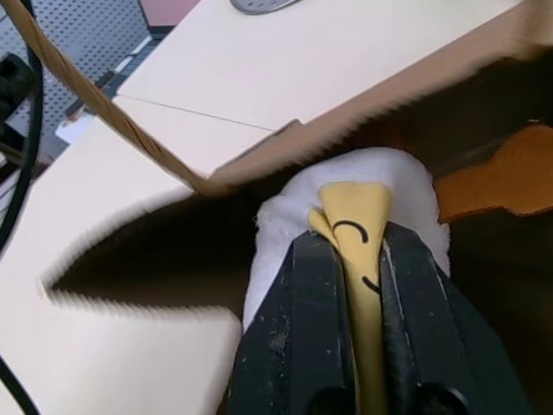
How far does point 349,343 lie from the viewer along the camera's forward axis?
6.5 cm

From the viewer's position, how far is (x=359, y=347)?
72 millimetres

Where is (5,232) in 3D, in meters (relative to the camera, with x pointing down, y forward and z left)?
(0.008, 0.162, 0.087)

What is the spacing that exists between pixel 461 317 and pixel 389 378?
0.013 metres

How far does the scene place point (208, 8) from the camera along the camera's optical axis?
63.9 centimetres

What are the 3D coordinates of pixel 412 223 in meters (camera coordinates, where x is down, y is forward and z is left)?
(0.004, 0.108, -0.030)

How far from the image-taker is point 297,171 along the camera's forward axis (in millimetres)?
124

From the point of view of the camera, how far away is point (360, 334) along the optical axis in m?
0.073

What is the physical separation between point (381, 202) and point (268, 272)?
0.091ft

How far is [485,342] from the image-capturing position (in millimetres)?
65

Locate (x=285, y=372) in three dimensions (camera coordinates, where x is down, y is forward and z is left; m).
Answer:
(0.021, 0.063, -0.001)

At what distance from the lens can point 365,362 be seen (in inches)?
2.79

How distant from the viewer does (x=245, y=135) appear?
1.328ft

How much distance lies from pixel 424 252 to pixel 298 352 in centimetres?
3.0

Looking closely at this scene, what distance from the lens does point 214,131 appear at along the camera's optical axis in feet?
1.427
